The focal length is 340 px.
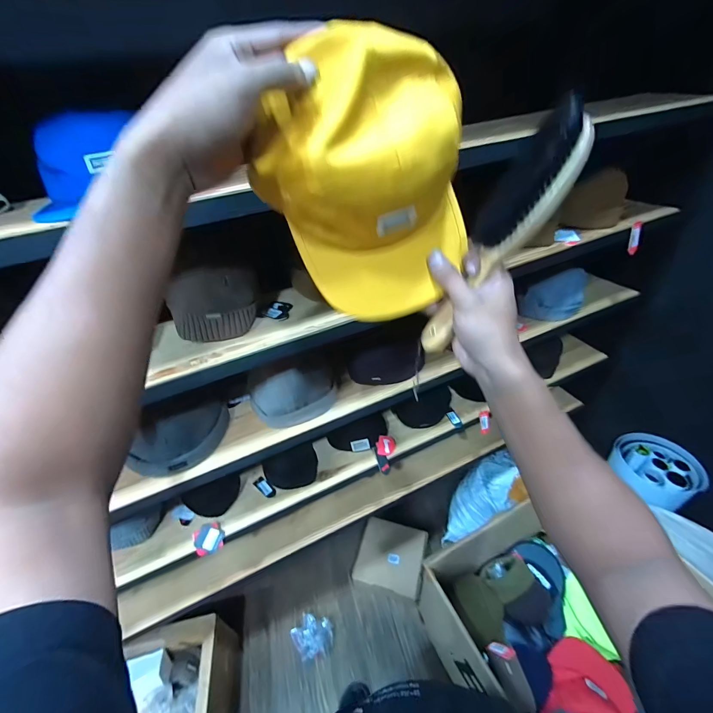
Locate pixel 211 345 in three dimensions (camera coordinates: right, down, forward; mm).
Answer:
(-241, -18, 573)

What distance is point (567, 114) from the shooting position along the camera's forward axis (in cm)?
28.1

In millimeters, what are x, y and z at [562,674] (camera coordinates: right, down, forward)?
(475, 735, 793)

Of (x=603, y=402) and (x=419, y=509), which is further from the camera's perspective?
(x=419, y=509)

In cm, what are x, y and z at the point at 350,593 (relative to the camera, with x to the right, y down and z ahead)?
(-2.3, 95.3, 138.2)

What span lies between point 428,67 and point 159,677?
1.64 m

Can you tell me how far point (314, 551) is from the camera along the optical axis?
1459 millimetres

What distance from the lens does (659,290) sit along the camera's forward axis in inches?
39.02

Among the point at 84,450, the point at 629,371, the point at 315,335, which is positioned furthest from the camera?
the point at 629,371

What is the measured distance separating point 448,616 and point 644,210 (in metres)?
1.09

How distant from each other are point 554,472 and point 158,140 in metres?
0.42

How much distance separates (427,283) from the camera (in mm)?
357

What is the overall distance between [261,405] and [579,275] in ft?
2.71

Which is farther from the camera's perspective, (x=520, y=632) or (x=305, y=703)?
(x=305, y=703)

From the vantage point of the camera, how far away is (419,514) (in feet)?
5.07

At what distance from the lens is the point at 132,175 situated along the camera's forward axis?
0.720 feet

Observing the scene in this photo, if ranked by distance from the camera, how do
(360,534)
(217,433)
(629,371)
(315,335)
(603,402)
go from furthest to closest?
(360,534), (603,402), (629,371), (217,433), (315,335)

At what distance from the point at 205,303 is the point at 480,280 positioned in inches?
16.03

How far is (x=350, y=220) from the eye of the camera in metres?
0.30

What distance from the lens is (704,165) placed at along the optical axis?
808 millimetres

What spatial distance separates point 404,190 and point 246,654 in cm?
162.9

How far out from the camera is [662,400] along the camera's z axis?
1078mm

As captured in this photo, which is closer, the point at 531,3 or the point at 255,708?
the point at 531,3
